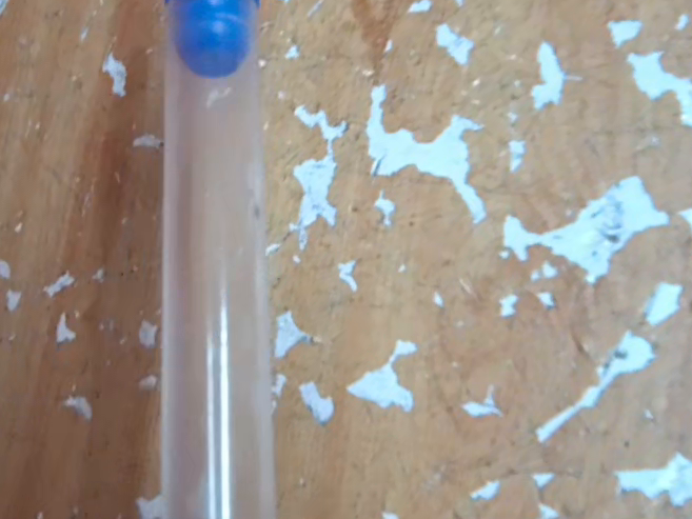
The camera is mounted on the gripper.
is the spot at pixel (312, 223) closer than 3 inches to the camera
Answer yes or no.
no
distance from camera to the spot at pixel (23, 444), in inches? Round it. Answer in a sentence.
In this image, the depth of the spot at pixel (23, 444) is roughly 7 inches.
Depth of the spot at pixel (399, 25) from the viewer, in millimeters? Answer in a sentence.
The z-distance from the camera to the spot at pixel (399, 25) is 170 millimeters.
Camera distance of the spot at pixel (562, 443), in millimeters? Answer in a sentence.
From where the picture was taken, the spot at pixel (562, 443) is about 159 millimeters away.
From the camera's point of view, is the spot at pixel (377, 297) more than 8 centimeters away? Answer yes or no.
yes
